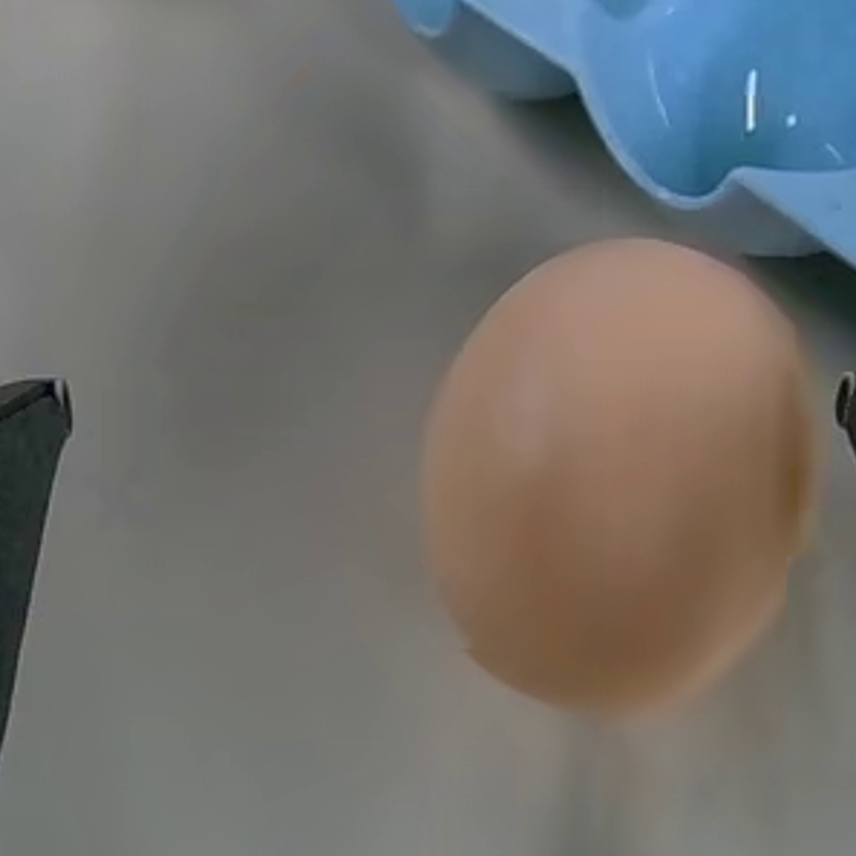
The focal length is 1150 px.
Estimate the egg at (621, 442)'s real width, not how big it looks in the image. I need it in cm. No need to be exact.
The span of the egg at (621, 442) from edge to edge is 4 cm.
